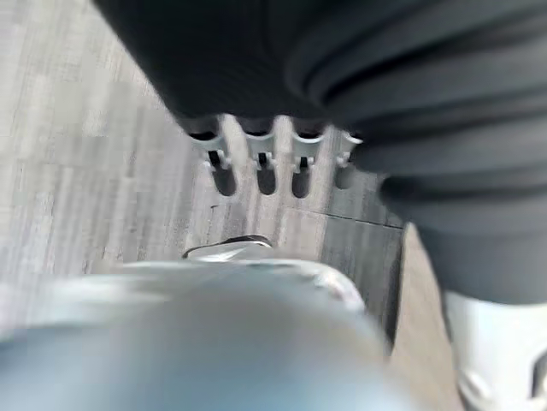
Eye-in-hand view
[request] How far into the scene is the grey plank floor near (86, 171), counting from the camera? Round it. Say it as you would aloud.
[reply] Fifty-two centimetres.
